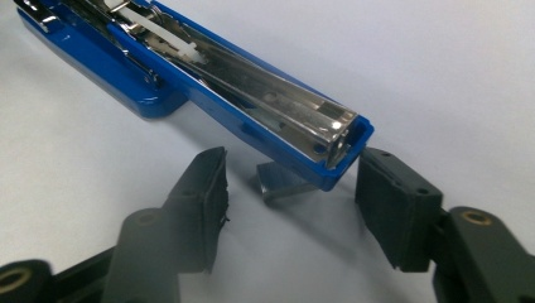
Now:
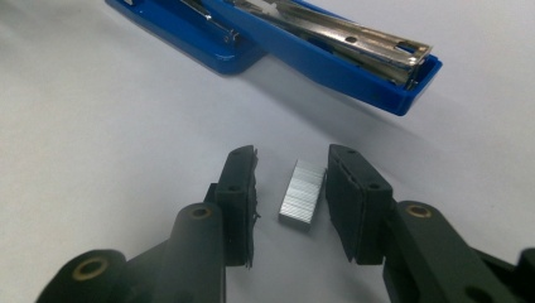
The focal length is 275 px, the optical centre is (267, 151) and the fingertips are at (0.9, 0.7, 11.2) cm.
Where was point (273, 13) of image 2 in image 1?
[191, 55]
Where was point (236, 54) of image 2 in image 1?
[159, 96]
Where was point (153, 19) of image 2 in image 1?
[72, 51]
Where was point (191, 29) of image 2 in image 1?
[110, 63]
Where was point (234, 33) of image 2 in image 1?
[153, 73]
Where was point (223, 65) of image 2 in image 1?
[147, 108]
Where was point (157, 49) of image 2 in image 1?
[76, 86]
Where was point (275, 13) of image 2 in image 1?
[194, 55]
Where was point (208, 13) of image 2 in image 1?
[126, 49]
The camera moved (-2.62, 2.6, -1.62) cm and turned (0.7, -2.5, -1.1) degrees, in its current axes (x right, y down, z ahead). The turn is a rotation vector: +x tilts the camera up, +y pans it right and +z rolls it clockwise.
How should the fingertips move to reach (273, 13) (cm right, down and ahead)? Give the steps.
Same point in image 1: (191, 55)
Lens distortion: small
Without the rotation = (191, 55) rotated by (-0.7, 2.5, 1.1) degrees = (206, 58)
Disparity in x = 206 - 273 = -67 px
Pixels from centre = 206 - 267 = -61 px
Depth = (focal length * move right - pixels from centre * move ahead) / disparity = (275 * (-2.62) - (-61) * (-1.62)) / (-67) = (-720.5 - 98.82) / (-67) = -819.32 / (-67) = 12.2 cm
Right of the camera = (x - centre x) * depth / focal length = (273 - 267) * 12.2 / 275 = 0.3 cm
Down from the camera = (y - centre y) * depth / focal length = (13 - 151) * 12.2 / 275 = -6.1 cm
Offset = (right, down, depth) - fingertips = (0.3, -6.1, 12.2) - (0.9, 0.7, 11.2) = (-0.6, -6.8, 1.0) cm
Is that point where the fingertips would close? no
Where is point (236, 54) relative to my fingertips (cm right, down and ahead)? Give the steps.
Same point in image 1: (159, 96)
Lens distortion: small
Without the rotation = (159, 96) rotated by (-0.7, 2.5, 1.1) degrees = (174, 98)
Disparity in x = 174 - 236 = -62 px
Pixels from centre = 174 - 267 = -93 px
Depth = (focal length * move right - pixels from centre * move ahead) / disparity = (275 * (-2.62) - (-93) * (-1.62)) / (-62) = (-720.5 - 150.66) / (-62) = -871.16 / (-62) = 14.1 cm
Right of the camera = (x - centre x) * depth / focal length = (236 - 267) * 14.1 / 275 = -1.6 cm
Down from the camera = (y - centre y) * depth / focal length = (54 - 151) * 14.1 / 275 = -5.0 cm
Offset = (right, down, depth) - fingertips = (-1.6, -5.0, 14.1) - (0.9, 0.7, 11.2) = (-2.5, -5.7, 2.9) cm
Is that point where the fingertips would close? no
